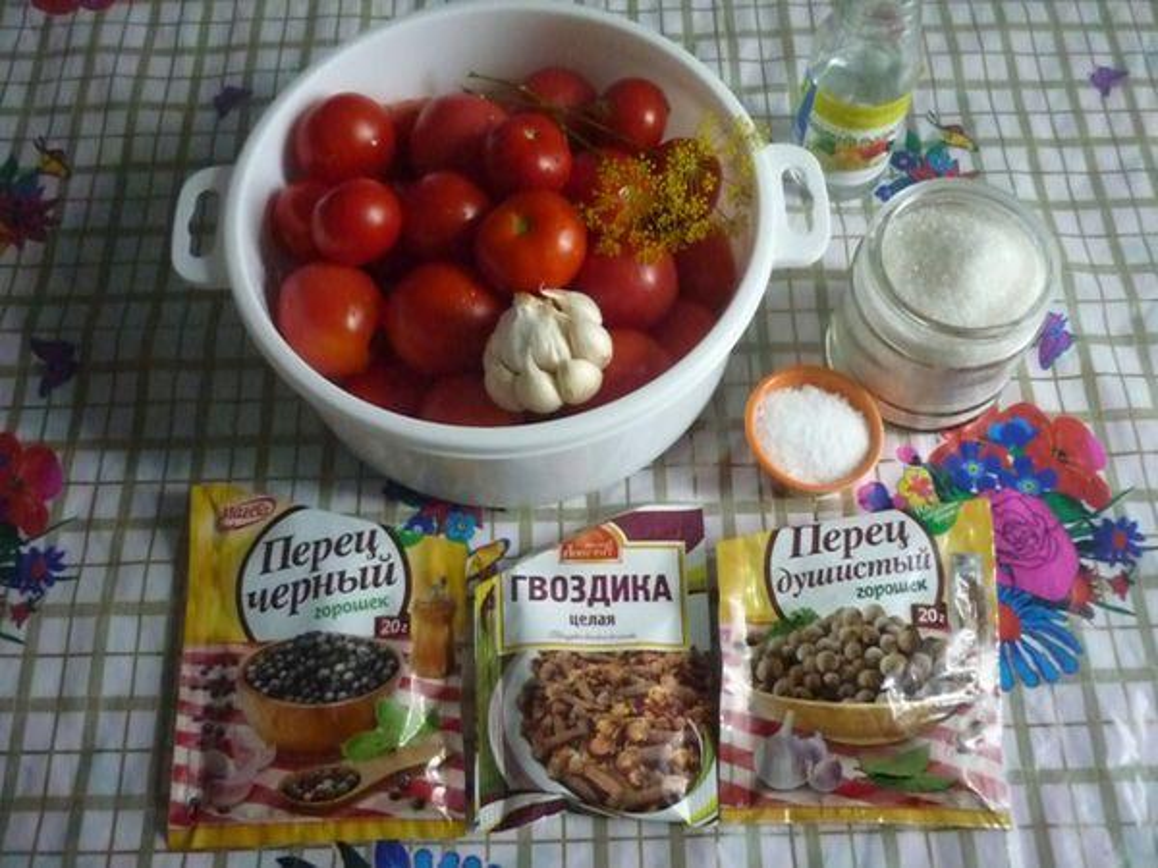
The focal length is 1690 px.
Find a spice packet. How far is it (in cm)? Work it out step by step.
Position in the image: (315, 678)
Edge pixels: (307, 508), (323, 840)
Size in pixels = √((323 - 307)² + (840 - 508)²) = 332 px
Real size ≈ 11.6 cm
Distance from the camera = focal length × real size / size in pixels = 1690 × 11.6 / 332 = 59.0 cm
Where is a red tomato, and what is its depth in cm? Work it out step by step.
Position in the image: (441, 319)
Edge pixels: (402, 278), (481, 363)
Size in pixels = √((481 - 402)² + (363 - 278)²) = 116 px
Real size ≈ 4.0 cm
Distance from the camera = focal length × real size / size in pixels = 1690 × 4.0 / 116 = 58.3 cm
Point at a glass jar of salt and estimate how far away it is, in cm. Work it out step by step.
Position in the image: (942, 301)
Edge pixels: (884, 415), (1000, 191)
Size in pixels = √((1000 - 884)² + (415 - 191)²) = 252 px
Real size ≈ 9.0 cm
Distance from the camera = focal length × real size / size in pixels = 1690 × 9.0 / 252 = 60.4 cm
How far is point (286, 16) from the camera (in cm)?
74.1
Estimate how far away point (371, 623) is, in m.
0.600
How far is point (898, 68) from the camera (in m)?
0.665
